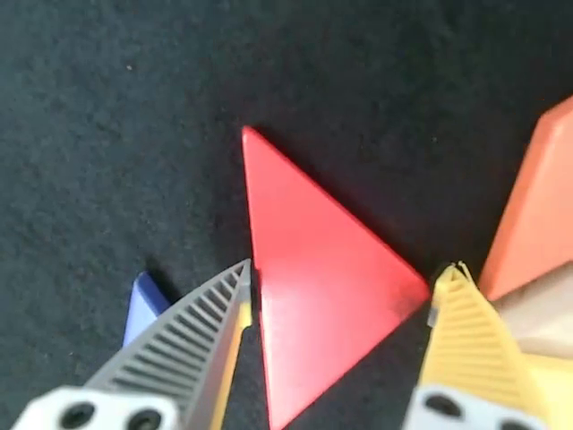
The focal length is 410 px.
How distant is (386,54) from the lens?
9.1 centimetres

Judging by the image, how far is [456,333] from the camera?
93 mm

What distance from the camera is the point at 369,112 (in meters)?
0.095

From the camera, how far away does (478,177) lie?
0.099m

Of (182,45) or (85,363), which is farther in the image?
(85,363)

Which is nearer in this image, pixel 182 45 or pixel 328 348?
pixel 182 45

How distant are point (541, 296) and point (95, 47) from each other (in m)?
0.127

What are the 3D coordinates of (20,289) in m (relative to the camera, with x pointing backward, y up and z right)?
(-0.118, -0.023, -0.074)

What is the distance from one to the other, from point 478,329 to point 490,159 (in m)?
0.040

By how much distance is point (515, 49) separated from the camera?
0.292ft

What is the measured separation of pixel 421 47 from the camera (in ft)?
0.296

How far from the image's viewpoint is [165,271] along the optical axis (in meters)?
0.113

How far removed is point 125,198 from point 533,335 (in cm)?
11.3

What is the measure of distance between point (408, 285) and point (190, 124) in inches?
2.73

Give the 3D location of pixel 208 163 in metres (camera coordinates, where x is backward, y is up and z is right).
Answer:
(-0.102, 0.012, -0.017)

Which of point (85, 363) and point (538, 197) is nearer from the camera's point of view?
point (538, 197)

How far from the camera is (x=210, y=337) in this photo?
95mm

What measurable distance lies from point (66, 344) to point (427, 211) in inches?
4.38

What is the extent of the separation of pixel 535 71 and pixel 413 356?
80 mm

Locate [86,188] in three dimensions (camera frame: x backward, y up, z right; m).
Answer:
(-0.107, 0.006, -0.050)

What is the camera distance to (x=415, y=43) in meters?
0.090
